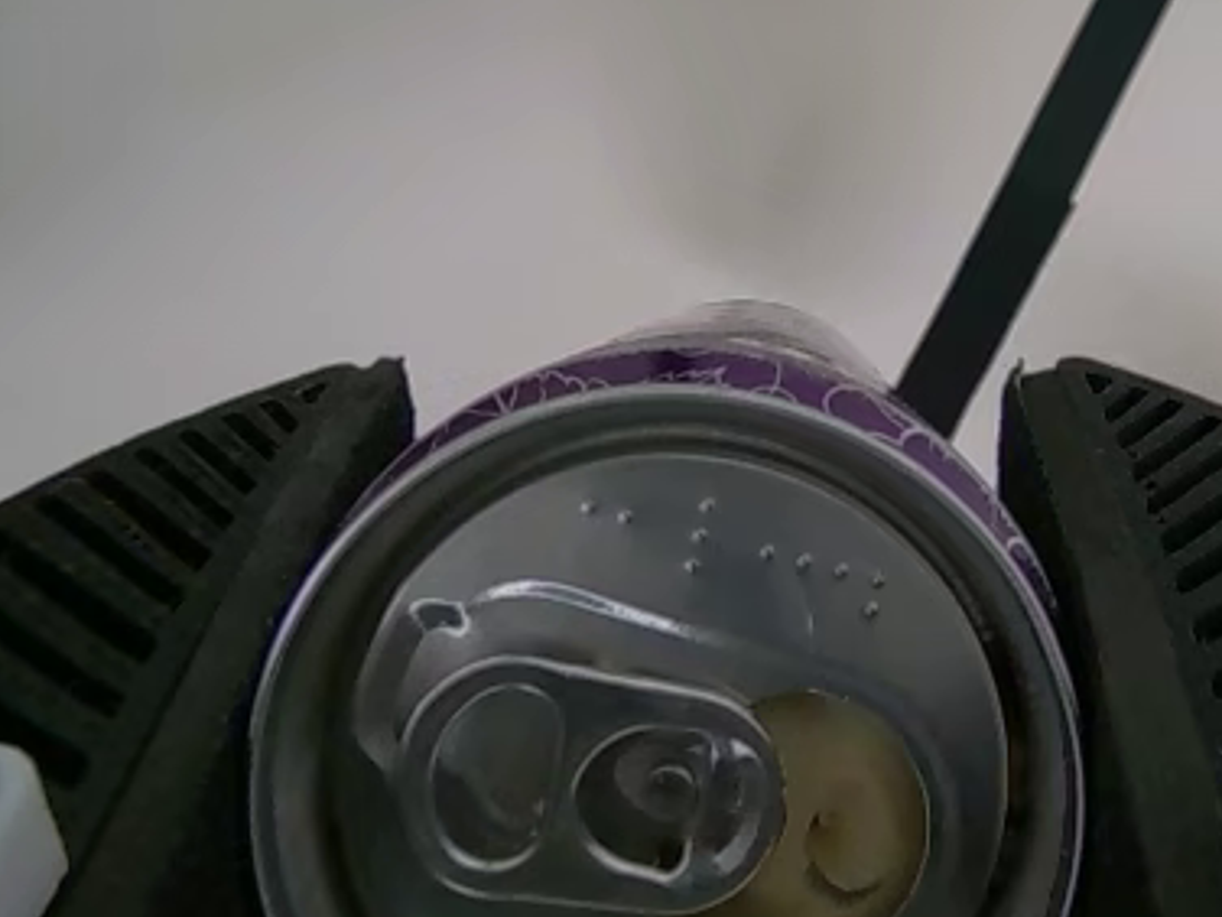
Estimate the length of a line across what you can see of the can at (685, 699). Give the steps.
True size ≈ 5.3 cm
Endpoints: (258, 699), (1070, 699)
Apparent size = 1070 - 258 = 812 px
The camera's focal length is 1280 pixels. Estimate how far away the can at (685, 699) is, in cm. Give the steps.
Distance = focal length * true size / apparent size = 1280 * 5.3 / 812 = 8.4 cm
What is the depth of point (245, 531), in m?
0.092
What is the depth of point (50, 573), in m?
0.084
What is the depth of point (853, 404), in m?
0.091
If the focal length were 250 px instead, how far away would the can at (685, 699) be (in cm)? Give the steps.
Distance = focal length * true size / apparent size = 250 * 5.3 / 812 = 1.6 cm
